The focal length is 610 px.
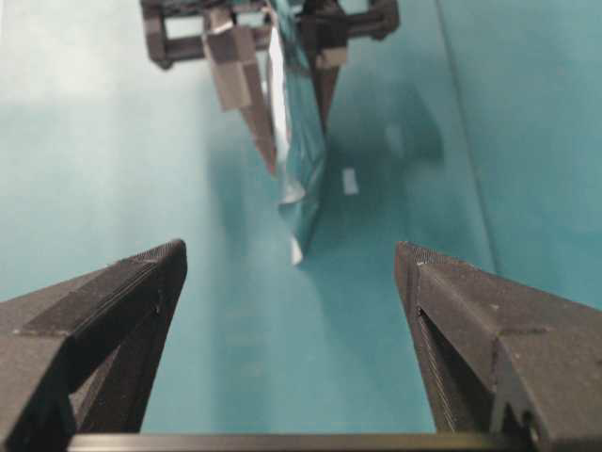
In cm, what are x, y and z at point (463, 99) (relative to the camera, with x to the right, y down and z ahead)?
(11.9, -9.7, 43.8)

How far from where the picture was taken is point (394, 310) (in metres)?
0.391

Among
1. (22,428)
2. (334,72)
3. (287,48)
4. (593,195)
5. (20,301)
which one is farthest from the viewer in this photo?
(593,195)

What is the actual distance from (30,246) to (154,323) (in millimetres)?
311

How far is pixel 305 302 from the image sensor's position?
0.393 meters

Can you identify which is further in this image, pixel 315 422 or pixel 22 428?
pixel 315 422

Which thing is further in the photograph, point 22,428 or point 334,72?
point 334,72

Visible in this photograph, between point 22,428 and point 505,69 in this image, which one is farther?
point 505,69

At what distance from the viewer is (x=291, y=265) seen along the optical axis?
1.317 ft

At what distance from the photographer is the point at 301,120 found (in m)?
0.253

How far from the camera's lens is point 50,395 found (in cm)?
8.7

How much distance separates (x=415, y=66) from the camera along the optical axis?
0.447 m

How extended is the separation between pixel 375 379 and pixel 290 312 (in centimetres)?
6.8

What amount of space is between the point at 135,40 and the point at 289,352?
10.16 inches

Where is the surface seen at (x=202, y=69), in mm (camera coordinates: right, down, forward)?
(-69, -122, 449)

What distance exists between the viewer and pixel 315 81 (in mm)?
348

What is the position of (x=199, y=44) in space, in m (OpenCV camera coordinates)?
(-0.057, -0.112, 0.360)

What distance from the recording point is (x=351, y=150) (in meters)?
0.427

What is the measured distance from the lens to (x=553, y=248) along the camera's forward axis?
0.404 m

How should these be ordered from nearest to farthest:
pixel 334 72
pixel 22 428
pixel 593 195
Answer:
pixel 22 428, pixel 334 72, pixel 593 195

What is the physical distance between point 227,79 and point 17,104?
0.187 meters

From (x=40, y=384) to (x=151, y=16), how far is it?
305 mm

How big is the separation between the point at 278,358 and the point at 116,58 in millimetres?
251
